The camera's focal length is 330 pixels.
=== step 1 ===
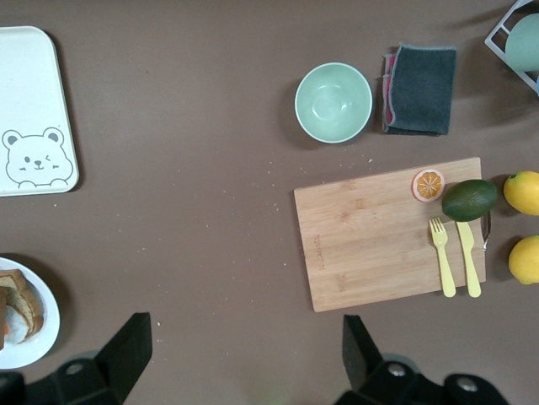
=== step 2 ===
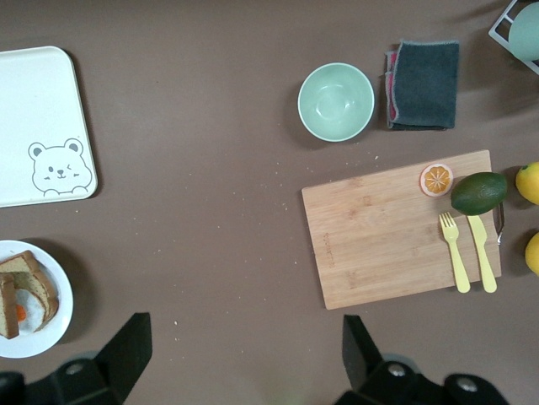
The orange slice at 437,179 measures 58 mm across.
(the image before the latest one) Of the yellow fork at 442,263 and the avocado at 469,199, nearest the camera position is the avocado.
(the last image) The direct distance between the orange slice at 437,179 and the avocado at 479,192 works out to 70 mm.
